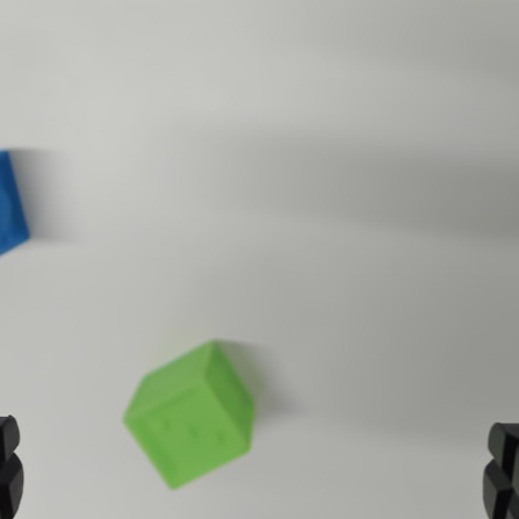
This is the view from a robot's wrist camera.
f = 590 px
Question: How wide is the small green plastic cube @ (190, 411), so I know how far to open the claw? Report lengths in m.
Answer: 0.073 m

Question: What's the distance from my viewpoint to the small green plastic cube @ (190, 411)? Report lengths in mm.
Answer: 328 mm

